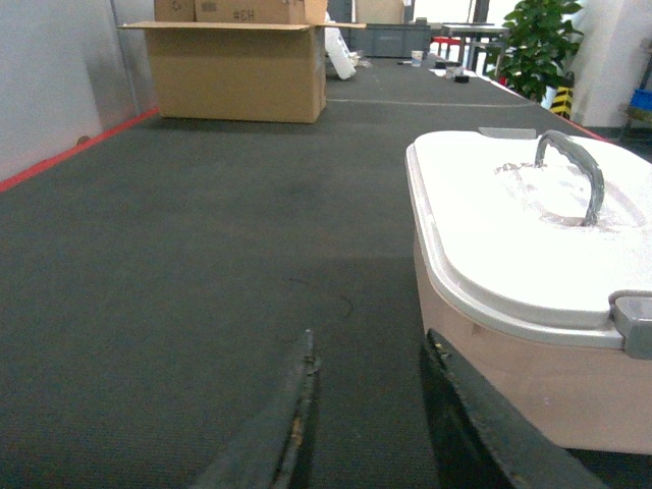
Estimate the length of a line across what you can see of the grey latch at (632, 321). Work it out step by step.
True size ≈ 3.2 cm
Edges: (632, 296), (632, 357)
Size in pixels = 357 - 296 = 61 px
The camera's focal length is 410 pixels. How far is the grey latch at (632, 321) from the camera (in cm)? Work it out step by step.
Depth = focal length × true size / size in pixels = 410 × 3.2 / 61 = 21.5 cm
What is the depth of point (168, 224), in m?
0.62
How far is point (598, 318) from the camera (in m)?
0.21
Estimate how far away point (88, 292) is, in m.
0.47
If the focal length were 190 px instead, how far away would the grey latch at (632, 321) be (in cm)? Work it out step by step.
Depth = focal length × true size / size in pixels = 190 × 3.2 / 61 = 10.0 cm
